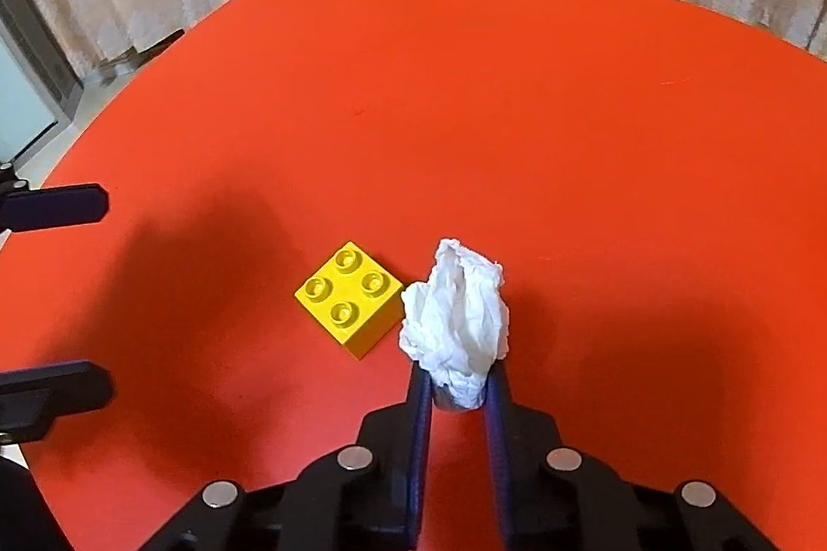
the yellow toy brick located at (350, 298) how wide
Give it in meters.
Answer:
0.04 meters.
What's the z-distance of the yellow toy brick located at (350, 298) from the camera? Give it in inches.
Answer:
6 inches.
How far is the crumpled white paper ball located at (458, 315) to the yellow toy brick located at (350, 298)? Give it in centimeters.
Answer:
6 centimeters.
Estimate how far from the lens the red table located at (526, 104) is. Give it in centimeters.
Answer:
23 centimeters.
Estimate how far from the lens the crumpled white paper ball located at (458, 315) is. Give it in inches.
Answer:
4 inches.
